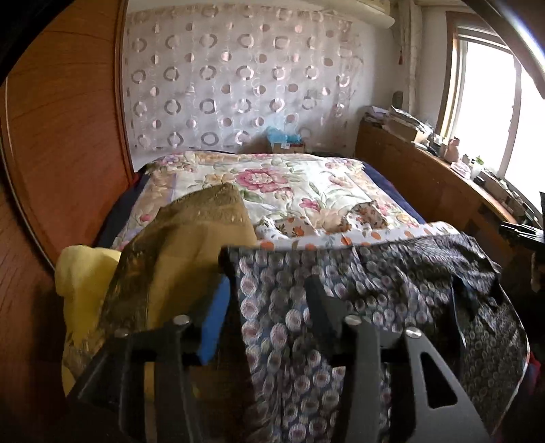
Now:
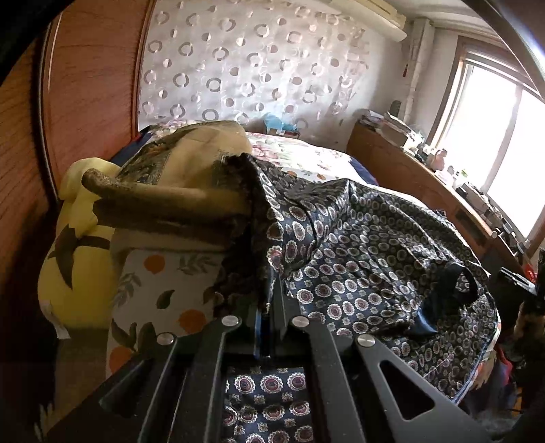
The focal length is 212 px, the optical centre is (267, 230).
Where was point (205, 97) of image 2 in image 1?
[201, 121]
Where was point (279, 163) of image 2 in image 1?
[290, 189]
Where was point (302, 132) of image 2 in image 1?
[307, 141]
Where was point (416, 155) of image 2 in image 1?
[428, 148]
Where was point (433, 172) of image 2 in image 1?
[449, 165]
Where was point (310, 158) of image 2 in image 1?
[322, 174]
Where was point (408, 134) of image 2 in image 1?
[416, 127]
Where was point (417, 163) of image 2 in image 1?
[431, 158]
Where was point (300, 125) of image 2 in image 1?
[304, 134]
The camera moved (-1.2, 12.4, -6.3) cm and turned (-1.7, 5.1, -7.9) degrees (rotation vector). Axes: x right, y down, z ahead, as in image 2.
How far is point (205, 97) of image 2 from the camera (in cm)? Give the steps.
Same point in image 1: (201, 121)
Lens distortion: too large to triangulate
Depth by eye: about 153.8 cm
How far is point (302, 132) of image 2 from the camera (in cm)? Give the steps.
Same point in image 1: (307, 141)
Lens distortion: too large to triangulate
Depth by eye: about 190.8 cm
